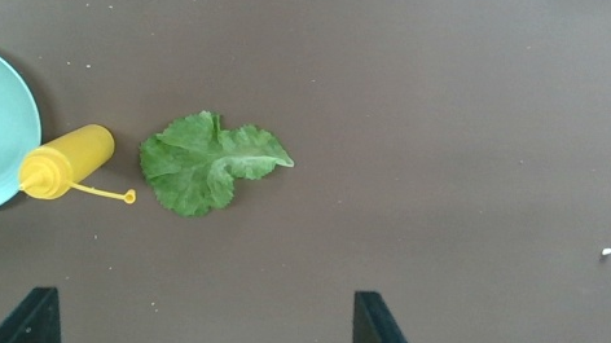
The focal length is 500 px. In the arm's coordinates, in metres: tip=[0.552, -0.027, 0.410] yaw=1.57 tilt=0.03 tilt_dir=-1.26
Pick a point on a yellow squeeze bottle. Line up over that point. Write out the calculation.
Yellow squeeze bottle: pixel (55, 168)
Where the gripper would land: (241, 127)
Offset right in the image ≈ -0.156 m
Offset up in the image ≈ -0.013 m
Image right, in the arm's axes = (cos(yaw), sin(yaw)) = (cos(1.57), sin(1.57)) = (0.001, 1.000)
Image up, in the arm's axes = (-sin(yaw), cos(yaw)) = (-1.000, 0.001)
Move = offset right × image right + offset up × image up = -0.156 × (0.001, 1.000) + (-0.013) × (-1.000, 0.001) = (0.013, -0.156) m
New position = tip + move = (0.552, -0.027) + (0.013, -0.156) = (0.565, -0.183) m
Distance to move = √(0.013² + (-0.156)²) = 0.157 m
Lined up to begin with (within 0.02 m)? 0.157 ≥ 0.02, so no
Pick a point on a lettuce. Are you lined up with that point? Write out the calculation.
Lettuce: pixel (193, 162)
Where the gripper would land: (241, 127)
Offset right in the image ≈ -0.054 m
Offset up in the image ≈ -0.037 m
Image right, in the arm's axes = (cos(yaw), sin(yaw)) = (cos(1.57), sin(1.57)) = (0.001, 1.000)
Image up, in the arm's axes = (-sin(yaw), cos(yaw)) = (-1.000, 0.001)
Move = offset right × image right + offset up × image up = -0.054 × (0.001, 1.000) + (-0.037) × (-1.000, 0.001) = (0.037, -0.054) m
New position = tip + move = (0.552, -0.027) + (0.037, -0.054) = (0.589, -0.081) m
Distance to move = √(0.037² + (-0.054)²) = 0.065 m
Lined up (within 0.02 m)? 0.065 ≥ 0.02, so no
